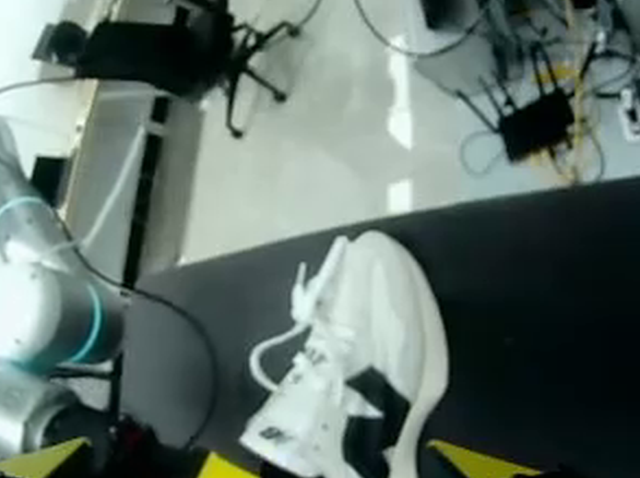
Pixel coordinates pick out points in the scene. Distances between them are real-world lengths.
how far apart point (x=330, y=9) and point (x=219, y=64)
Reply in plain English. The distance of point (x=330, y=9) from point (x=219, y=64) is about 0.61 m.
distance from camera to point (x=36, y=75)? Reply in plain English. In this image, the depth of point (x=36, y=75) is roughly 2.77 m.
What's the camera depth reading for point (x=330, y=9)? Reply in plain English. The distance between the lens and point (x=330, y=9) is 1.99 m.
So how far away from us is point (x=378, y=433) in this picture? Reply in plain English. The depth of point (x=378, y=433) is 0.32 m.
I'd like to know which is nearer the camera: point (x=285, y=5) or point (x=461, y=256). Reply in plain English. In the comparison between point (x=285, y=5) and point (x=461, y=256), the closer to the camera is point (x=461, y=256).
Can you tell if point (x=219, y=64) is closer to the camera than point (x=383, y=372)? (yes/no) no
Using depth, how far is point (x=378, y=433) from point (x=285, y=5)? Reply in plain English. distance from point (x=378, y=433) to point (x=285, y=5) is roughly 2.51 m
